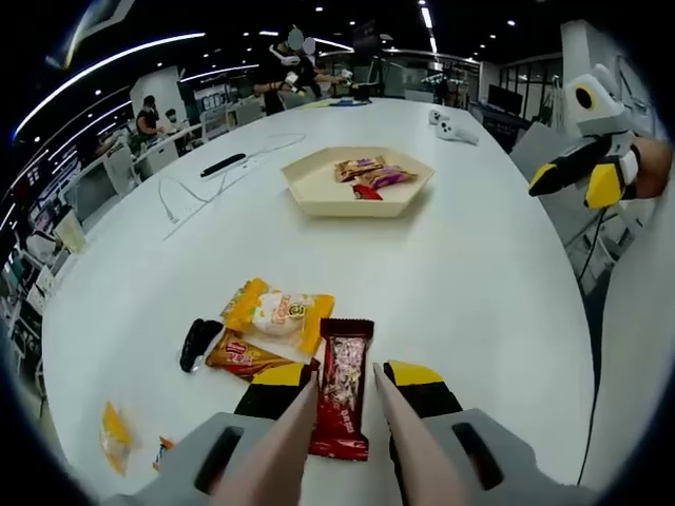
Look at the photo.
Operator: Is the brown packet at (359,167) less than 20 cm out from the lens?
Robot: No.
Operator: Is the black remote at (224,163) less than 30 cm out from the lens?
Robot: No.
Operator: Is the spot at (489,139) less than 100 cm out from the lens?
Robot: Yes.
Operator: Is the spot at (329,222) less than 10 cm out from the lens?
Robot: No.
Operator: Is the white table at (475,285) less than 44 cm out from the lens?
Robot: Yes.
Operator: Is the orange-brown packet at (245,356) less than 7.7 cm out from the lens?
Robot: No.
